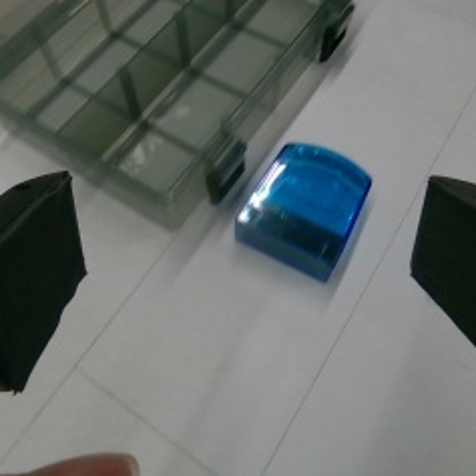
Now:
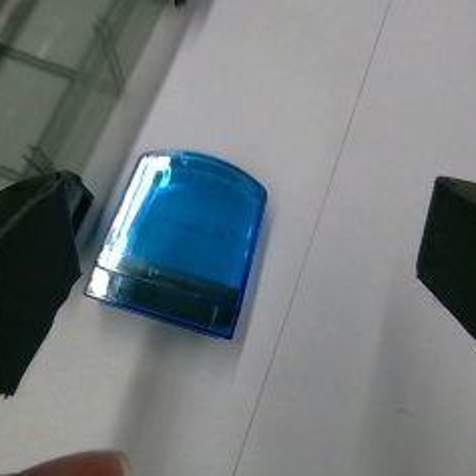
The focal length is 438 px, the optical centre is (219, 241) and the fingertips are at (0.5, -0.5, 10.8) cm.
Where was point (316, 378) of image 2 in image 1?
[390, 324]
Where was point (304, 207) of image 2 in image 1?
[396, 205]
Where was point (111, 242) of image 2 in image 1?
[258, 191]
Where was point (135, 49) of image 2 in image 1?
[287, 85]
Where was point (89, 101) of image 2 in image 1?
[252, 113]
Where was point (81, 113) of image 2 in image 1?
[245, 120]
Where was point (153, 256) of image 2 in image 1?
[285, 205]
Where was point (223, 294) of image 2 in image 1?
[332, 237]
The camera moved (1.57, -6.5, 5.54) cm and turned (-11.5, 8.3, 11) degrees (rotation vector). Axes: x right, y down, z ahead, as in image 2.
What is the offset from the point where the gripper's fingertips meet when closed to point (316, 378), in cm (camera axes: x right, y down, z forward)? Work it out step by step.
In image 1: (390, 324)
Lens distortion: small
Corrected for the turn = (390, 324) rotated by (11.5, -8.3, -11) degrees = (323, 208)
Parallax in y = 208 - 378 = -170 px
Pixels from centre = 208 - 241 = -33 px
Depth = (focal length * move down - pixels from centre * move ahead) / parallax = (438 * (-6.5) - (-33) * 5.54) / (-170) = (-2847 - (-182.82)) / (-170) = -2664.18 / (-170) = 15.7 cm
Right of the camera = (x - centre x) * depth / focal length = (316 - 219) * 15.7 / 438 = 3.5 cm
Down from the camera = (y - centre y) * depth / focal length = (378 - 241) * 15.7 / 438 = 4.9 cm
From the fingertips = (right, down, depth) - fingertips = (3.5, 4.9, 15.7) - (0.5, -0.5, 10.8) = (3.0, 5.4, 4.9) cm
Would the fingertips close on that exact spot? no
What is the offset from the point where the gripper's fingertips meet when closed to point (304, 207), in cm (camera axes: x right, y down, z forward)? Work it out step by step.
In image 1: (396, 205)
Lens distortion: small
Corrected for the turn = (396, 205) rotated by (11.5, -8.3, -11) degrees = (314, 90)
Parallax in y = 90 - 207 = -117 px
Pixels from centre = 90 - 241 = -151 px
Depth = (focal length * move down - pixels from centre * move ahead) / parallax = (438 * (-6.5) - (-151) * 5.54) / (-117) = (-2847 - (-836.54)) / (-117) = -2010.46 / (-117) = 17.2 cm
Right of the camera = (x - centre x) * depth / focal length = (304 - 219) * 17.2 / 438 = 3.3 cm
Down from the camera = (y - centre y) * depth / focal length = (207 - 241) * 17.2 / 438 = -1.3 cm
From the fingertips = (right, down, depth) - fingertips = (3.3, -1.3, 17.2) - (0.5, -0.5, 10.8) = (2.8, -0.8, 6.4) cm
Would the fingertips close on that exact spot? no
